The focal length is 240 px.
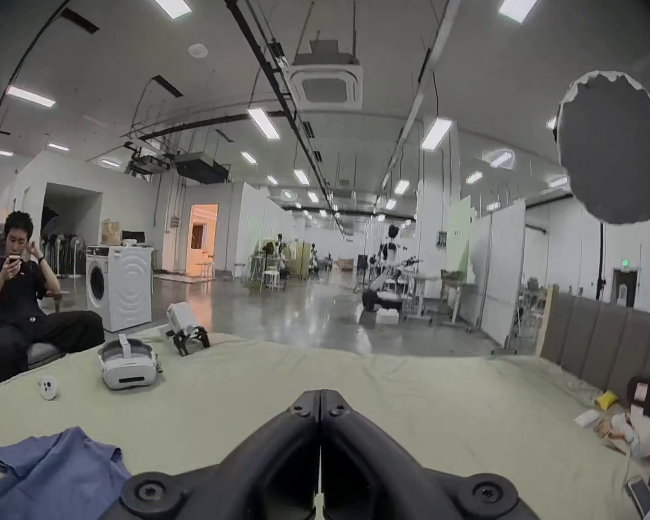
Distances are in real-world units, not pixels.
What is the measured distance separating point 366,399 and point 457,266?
12.143 ft

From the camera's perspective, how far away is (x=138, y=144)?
456.6 cm

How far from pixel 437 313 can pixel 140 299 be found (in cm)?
463.0

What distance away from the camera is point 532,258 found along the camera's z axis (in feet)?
17.02

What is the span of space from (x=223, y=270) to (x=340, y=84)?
221.82 inches

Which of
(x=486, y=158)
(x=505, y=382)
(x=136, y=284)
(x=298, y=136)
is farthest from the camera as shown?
(x=486, y=158)

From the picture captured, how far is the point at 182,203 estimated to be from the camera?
670.4cm

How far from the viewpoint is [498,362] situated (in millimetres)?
831

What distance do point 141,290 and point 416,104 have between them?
5.39 metres

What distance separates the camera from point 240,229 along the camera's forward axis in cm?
660.0

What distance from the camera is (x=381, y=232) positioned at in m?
7.24

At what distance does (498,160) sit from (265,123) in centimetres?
652.3

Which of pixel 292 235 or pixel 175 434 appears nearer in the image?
pixel 175 434

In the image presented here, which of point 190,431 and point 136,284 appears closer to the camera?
point 190,431

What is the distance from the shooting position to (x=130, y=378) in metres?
0.43

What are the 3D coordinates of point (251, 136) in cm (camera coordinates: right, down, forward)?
(-213.6, -370.9, 646.4)

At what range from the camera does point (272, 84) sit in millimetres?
3152

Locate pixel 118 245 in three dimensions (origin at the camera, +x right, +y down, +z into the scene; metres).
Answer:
(-1.997, -0.203, 1.810)

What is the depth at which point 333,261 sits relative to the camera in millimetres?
7210

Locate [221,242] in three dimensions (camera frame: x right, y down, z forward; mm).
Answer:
(-2989, -558, 6658)

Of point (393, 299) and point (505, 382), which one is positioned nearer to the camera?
point (505, 382)

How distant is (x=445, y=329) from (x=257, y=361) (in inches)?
125.50

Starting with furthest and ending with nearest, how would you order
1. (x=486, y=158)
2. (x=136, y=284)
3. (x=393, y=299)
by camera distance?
(x=486, y=158) → (x=393, y=299) → (x=136, y=284)
